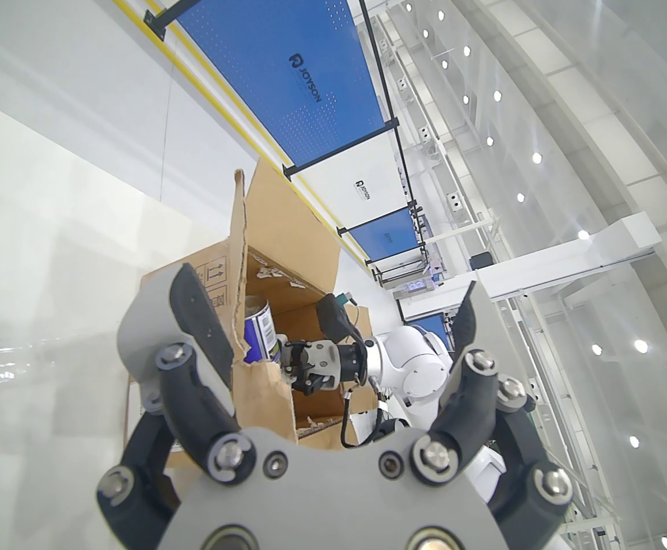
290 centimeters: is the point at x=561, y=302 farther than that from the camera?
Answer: Yep.
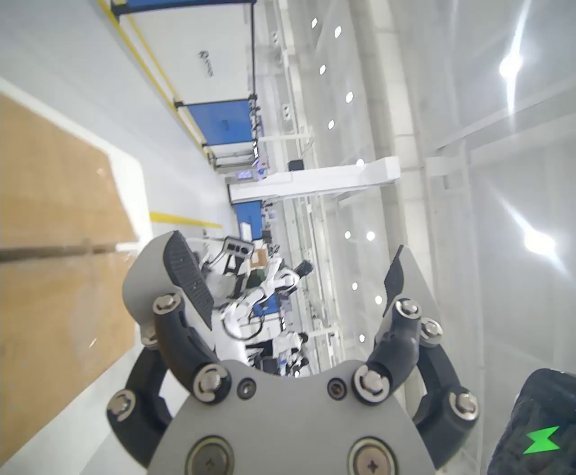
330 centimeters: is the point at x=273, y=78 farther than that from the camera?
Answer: Yep.
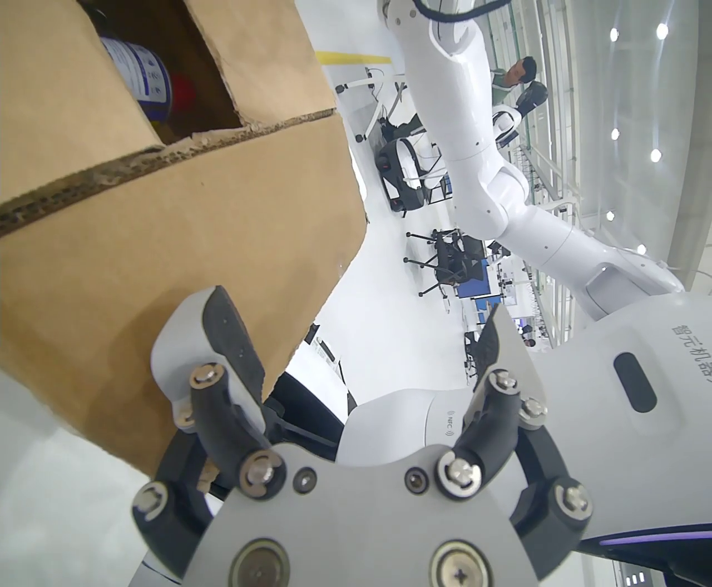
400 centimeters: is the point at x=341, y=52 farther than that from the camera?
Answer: Nope.
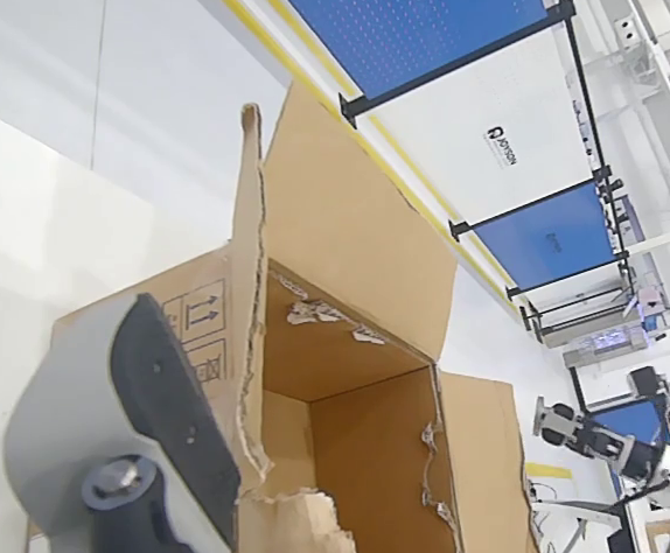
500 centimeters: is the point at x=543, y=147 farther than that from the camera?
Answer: Nope.
